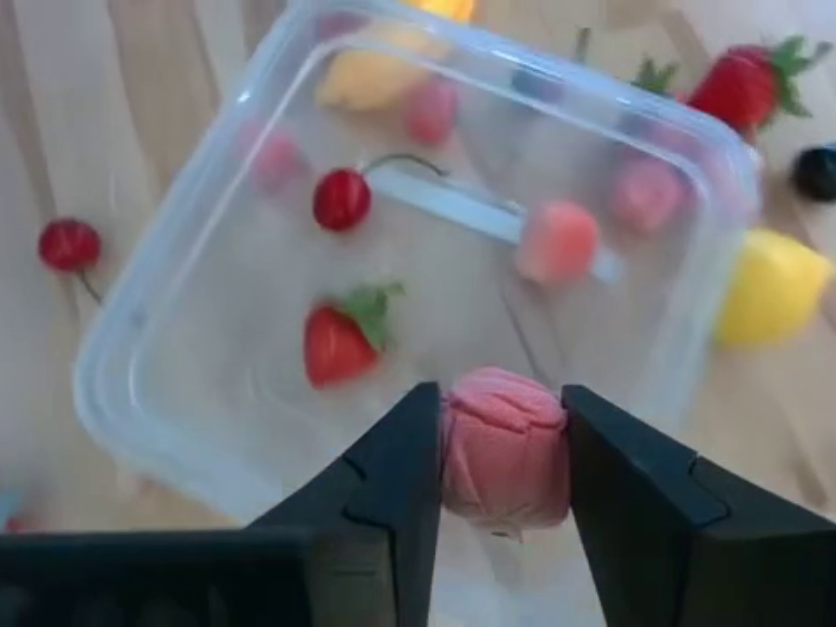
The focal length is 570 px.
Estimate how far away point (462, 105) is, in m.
0.26
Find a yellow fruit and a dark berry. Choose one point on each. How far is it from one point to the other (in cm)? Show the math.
Yellow fruit: pixel (782, 272), depth ≈ 20.1 cm
Dark berry: pixel (824, 168), depth ≈ 22.8 cm
Offset in the image plane ≈ 5.5 cm
Depth offset = 22.8 - 20.1 = 2.7 cm
Total distance = sqrt(offset in the image plane^2 + depth offset^2) = sqrt(5.5^2 + 2.7^2) = 6.1 cm
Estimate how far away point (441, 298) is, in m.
0.24
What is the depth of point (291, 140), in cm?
25.9
